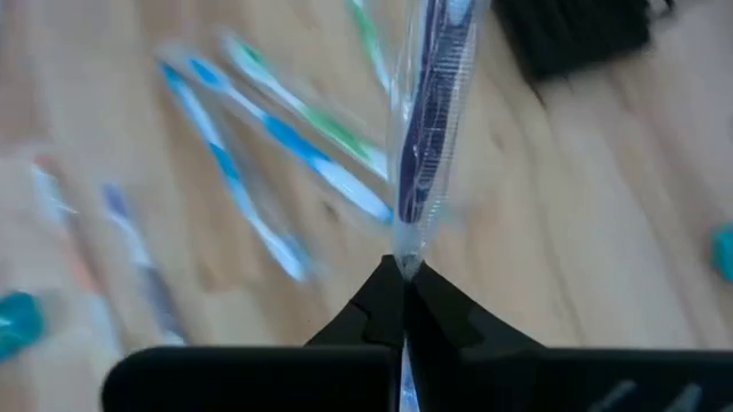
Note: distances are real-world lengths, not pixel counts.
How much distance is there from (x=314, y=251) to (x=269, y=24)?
0.168 metres

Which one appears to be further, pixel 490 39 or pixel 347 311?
pixel 490 39

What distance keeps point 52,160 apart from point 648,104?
41.9 cm

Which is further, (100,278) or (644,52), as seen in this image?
(100,278)

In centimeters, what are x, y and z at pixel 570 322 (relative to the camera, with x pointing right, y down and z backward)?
(12.4, 7.0, -22.4)

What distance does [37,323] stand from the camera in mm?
260

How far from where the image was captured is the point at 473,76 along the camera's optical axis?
24.8 cm

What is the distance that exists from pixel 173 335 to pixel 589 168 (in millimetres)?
295

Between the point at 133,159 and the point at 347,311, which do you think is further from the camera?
the point at 133,159

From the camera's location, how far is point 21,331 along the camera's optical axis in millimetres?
254

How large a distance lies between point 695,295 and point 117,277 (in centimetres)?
37.4

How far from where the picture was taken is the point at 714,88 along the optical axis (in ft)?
0.756

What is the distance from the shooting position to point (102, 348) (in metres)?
0.256

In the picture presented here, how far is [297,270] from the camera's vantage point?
0.246m

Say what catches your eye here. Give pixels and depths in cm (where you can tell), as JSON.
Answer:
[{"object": "basket", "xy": [578, 33], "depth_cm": 22.9}, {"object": "clear-wrapped purple toothbrush", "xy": [430, 115]}]

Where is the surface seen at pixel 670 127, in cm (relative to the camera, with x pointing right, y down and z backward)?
(19.0, -5.0, -23.0)

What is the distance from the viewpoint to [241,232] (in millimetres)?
254

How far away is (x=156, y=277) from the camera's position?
25.7 cm
